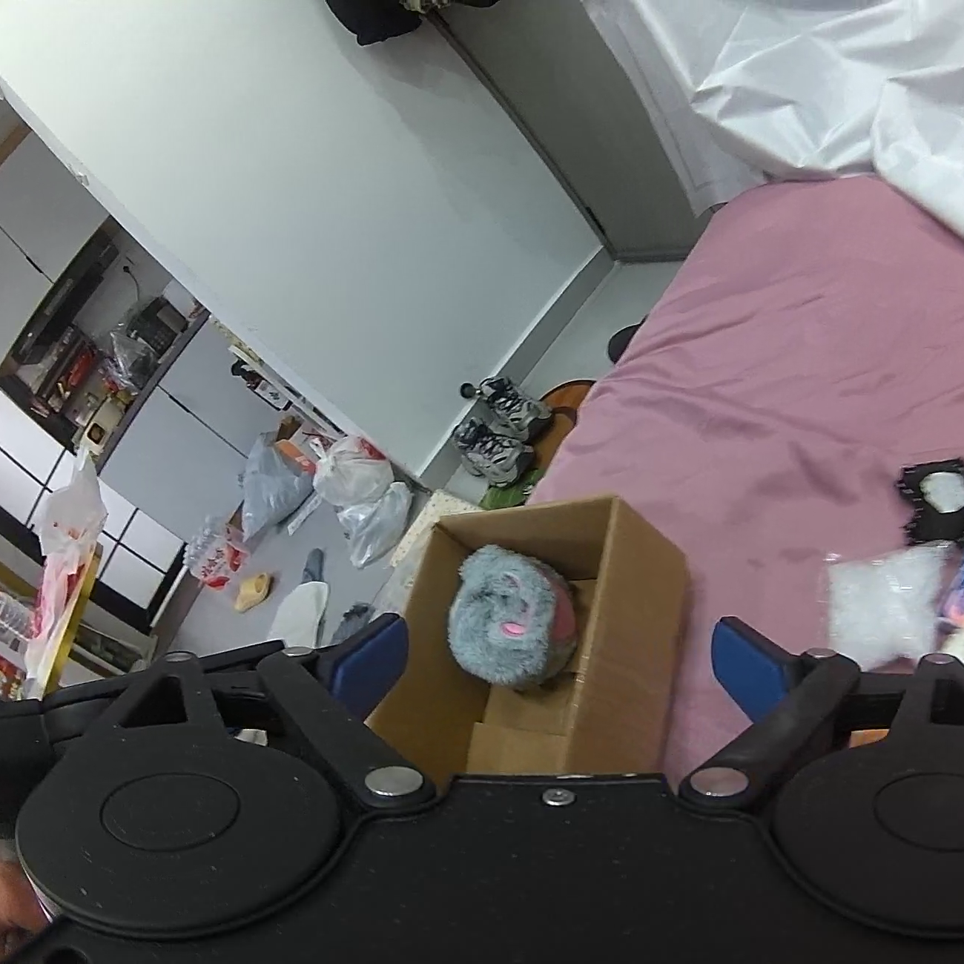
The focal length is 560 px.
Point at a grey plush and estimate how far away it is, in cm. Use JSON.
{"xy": [487, 601], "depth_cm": 34.7}
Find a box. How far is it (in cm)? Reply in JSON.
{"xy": [598, 718], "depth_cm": 24.0}
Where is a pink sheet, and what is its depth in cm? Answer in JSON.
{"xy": [829, 342], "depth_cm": 37.4}
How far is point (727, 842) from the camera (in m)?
0.046
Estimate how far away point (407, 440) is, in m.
1.376
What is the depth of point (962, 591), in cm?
21.1
